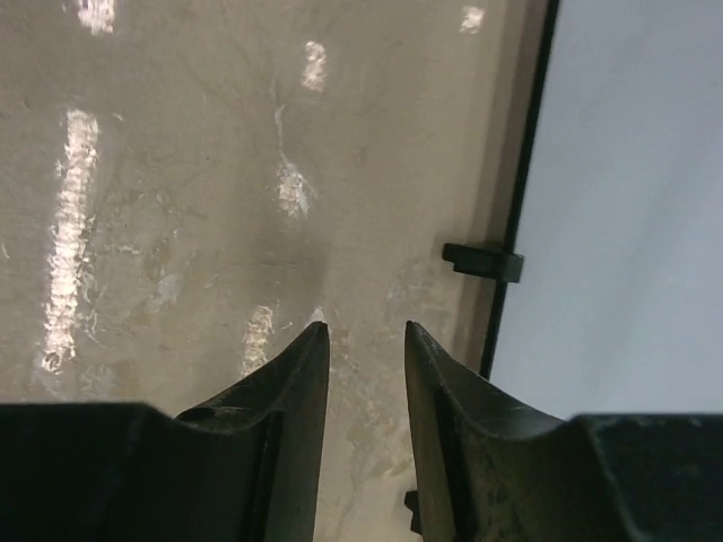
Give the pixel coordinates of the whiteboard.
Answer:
(633,203)

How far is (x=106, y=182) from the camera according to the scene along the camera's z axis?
0.168 meters

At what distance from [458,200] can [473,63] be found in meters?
0.064

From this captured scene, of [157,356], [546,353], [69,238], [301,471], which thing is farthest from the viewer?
[546,353]

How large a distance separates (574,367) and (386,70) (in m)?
0.163

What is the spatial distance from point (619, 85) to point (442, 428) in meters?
0.179

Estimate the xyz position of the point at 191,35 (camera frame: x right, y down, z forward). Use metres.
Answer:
(-0.067, -0.091, 0.165)

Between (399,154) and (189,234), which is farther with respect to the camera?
(399,154)

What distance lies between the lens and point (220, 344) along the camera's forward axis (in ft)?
0.653

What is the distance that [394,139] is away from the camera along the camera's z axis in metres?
0.203

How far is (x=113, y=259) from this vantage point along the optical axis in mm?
175

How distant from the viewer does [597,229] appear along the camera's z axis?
0.195 meters

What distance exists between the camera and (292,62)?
0.180m

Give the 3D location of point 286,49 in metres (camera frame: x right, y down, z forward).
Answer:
(-0.034, -0.092, 0.178)

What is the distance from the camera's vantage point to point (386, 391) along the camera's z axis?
0.776ft

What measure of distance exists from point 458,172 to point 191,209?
0.409 ft

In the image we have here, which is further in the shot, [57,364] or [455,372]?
[57,364]

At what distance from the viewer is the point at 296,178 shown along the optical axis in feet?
0.631
